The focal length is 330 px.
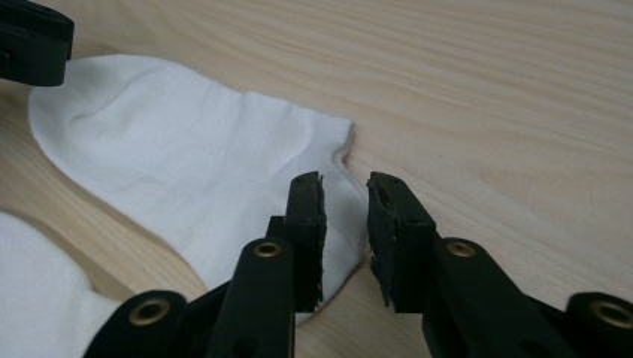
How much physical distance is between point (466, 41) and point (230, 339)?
177 millimetres

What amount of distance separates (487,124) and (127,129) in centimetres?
17.7

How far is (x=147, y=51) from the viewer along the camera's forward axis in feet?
0.65

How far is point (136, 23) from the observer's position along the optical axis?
215 mm

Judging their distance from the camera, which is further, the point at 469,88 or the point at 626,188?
the point at 469,88

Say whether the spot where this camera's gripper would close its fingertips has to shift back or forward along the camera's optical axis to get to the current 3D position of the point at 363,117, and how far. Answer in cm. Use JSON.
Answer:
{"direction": "forward", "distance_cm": 4.0}

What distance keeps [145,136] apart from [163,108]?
18 millimetres

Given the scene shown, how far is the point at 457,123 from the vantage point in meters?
0.14

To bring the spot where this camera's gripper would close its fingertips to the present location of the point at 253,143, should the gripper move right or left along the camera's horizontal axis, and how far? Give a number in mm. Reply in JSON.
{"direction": "left", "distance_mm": 39}

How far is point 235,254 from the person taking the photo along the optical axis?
0.12 meters

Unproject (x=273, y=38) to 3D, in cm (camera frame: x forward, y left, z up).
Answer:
(18.8, 2.4, 8.3)

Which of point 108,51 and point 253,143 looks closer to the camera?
point 253,143

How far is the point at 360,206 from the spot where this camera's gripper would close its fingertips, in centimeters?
0.7

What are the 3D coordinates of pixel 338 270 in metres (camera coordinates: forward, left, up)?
(0.114, -0.008, -0.032)

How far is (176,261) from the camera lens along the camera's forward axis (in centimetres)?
13.2

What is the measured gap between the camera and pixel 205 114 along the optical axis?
0.17 meters

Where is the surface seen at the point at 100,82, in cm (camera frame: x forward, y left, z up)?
(18.3, 12.2, 5.5)

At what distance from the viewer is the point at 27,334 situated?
0.12 metres

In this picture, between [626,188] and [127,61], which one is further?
[127,61]

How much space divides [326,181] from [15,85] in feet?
0.71

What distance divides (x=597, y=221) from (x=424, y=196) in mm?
61

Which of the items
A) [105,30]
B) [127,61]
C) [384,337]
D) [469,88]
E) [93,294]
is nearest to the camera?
[384,337]

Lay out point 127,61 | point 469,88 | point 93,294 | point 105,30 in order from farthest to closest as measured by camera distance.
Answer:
point 105,30 > point 127,61 > point 469,88 > point 93,294

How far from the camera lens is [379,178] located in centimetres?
9.4

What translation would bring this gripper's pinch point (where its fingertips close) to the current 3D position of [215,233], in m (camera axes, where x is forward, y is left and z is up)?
(0.023, 0.051, -0.014)

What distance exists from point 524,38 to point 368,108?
89 mm

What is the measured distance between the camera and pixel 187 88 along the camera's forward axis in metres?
0.18
